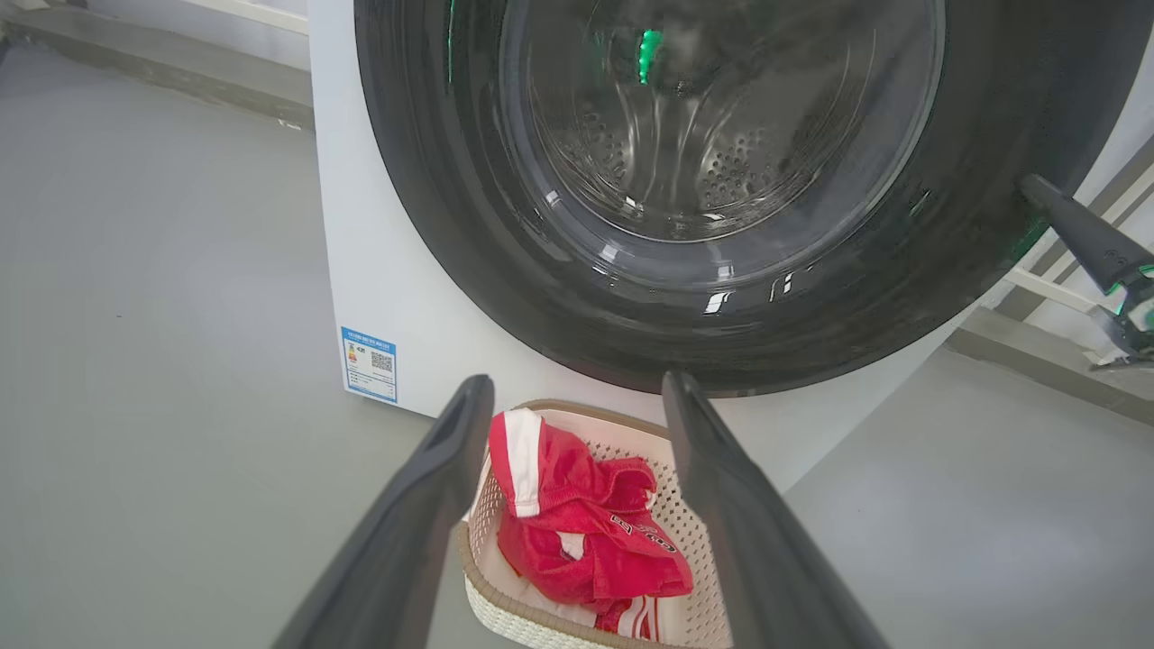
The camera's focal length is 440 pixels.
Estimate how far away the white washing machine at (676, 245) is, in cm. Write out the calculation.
True size ≈ 60.6 cm
Edges: (328, 245), (1030, 245)
Size in pixels = 1030 - 328 = 702 px
Distance = focal length · true size / size in pixels = 440 · 60.6 / 702 = 38.0 cm
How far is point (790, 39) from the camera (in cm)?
30.5
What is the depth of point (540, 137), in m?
0.38
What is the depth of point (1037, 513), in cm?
86.0
